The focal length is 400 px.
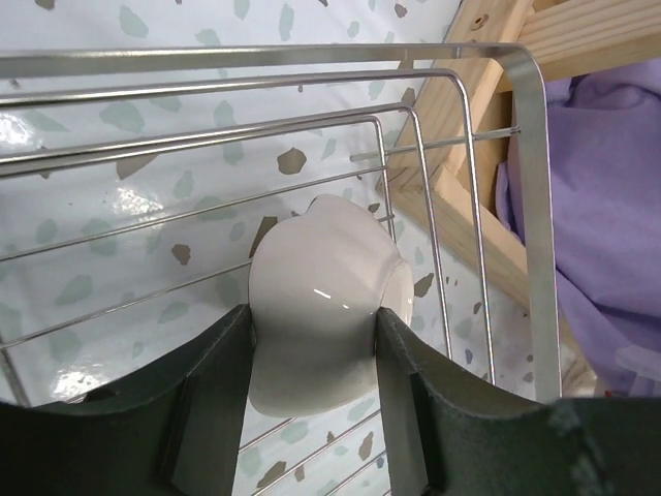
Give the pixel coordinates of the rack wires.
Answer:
[526,156]

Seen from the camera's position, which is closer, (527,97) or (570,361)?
(527,97)

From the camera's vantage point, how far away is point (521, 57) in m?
0.16

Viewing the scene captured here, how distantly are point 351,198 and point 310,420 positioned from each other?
0.14 meters

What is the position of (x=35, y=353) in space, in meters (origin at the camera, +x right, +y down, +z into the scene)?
(-0.128, 0.044, 0.169)

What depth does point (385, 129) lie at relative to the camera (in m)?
0.27

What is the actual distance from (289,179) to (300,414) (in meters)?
0.13

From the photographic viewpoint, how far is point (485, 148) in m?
0.32

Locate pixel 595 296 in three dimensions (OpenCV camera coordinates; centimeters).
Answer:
(20.0, 3.5, 30.9)

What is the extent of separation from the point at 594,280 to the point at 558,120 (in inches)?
5.09

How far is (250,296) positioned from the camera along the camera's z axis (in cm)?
13.7

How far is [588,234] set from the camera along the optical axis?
30.2 centimetres

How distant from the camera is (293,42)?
8.78 inches

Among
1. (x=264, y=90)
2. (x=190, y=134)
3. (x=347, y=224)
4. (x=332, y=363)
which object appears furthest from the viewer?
(x=264, y=90)

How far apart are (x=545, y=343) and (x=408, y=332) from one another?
12.0 centimetres

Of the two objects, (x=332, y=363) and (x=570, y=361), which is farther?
(x=570, y=361)

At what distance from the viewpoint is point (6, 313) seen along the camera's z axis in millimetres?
162

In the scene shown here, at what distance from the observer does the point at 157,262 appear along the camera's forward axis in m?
0.19
